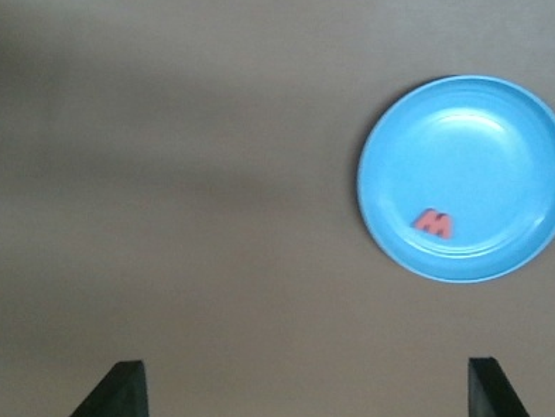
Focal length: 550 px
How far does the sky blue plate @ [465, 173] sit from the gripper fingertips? About 0.380 m
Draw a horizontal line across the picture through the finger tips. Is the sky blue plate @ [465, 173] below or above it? Above
